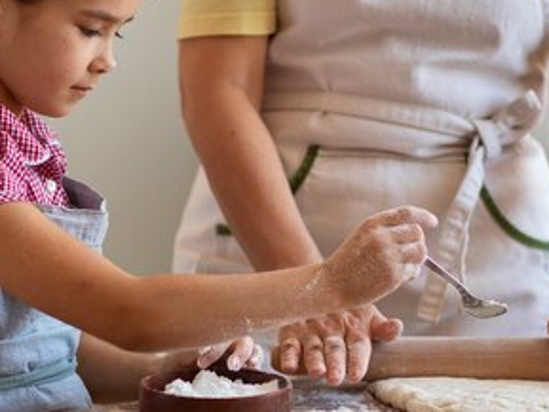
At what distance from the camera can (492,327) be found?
6.92 ft

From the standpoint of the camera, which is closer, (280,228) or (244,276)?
(244,276)

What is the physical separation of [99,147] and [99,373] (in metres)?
2.19

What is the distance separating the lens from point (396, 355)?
1.78 m

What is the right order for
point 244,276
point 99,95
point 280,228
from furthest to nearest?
point 99,95
point 280,228
point 244,276

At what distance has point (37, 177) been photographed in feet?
5.49

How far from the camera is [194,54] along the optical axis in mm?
2027

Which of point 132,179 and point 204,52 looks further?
point 132,179

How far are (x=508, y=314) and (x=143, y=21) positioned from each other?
1.98 meters

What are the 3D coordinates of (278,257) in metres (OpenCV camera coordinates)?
(0.00, 0.05, 1.91)

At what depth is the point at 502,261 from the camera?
210 cm

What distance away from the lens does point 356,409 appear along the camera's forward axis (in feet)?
5.57

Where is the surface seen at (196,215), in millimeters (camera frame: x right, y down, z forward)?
(-93, 11, 2149)

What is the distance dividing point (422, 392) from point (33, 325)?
368 millimetres

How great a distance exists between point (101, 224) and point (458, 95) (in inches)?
21.3

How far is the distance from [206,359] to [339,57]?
0.51 meters

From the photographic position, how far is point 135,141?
4006 millimetres

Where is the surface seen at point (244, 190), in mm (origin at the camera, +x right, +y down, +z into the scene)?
(-33, -17, 1961)

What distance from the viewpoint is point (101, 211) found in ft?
5.64

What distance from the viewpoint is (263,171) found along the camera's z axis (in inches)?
77.3

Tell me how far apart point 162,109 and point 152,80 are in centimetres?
7

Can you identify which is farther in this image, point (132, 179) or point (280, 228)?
point (132, 179)

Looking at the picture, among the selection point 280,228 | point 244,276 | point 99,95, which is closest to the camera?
point 244,276
